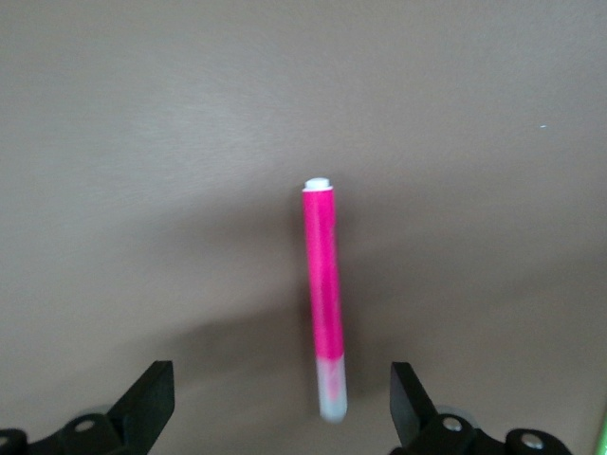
**How far is the marker near x=324, y=294 from where the picture was taken?**
18.5 centimetres

**How far is point x=435, y=93 from where the picture was taken?**
18.9 centimetres

**How far is point x=277, y=347 from where the picture was taken?**
20.1 centimetres

**How far is point x=488, y=325 from where the picture was taken?**
21.6 centimetres

**How far is point x=234, y=294 from where the picture was taken?**
19.3 centimetres

**How far is point x=487, y=70 from where the picture was taken?**
19.0 centimetres

**Give me the range from the camera to point x=567, y=181.**
20.8 centimetres

